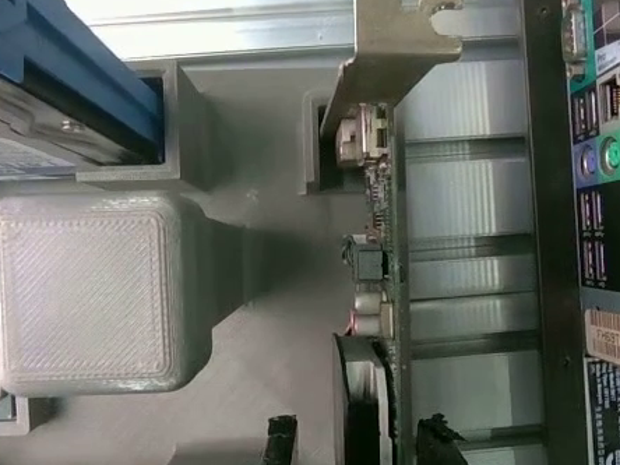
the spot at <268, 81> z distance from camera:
220 millimeters
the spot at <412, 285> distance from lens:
221 millimeters
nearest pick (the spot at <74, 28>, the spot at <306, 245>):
The spot at <74, 28>
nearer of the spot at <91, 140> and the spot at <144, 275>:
The spot at <144, 275>
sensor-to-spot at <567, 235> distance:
202 millimeters
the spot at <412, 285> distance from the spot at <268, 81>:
99 millimeters
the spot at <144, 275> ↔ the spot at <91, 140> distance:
86 millimeters
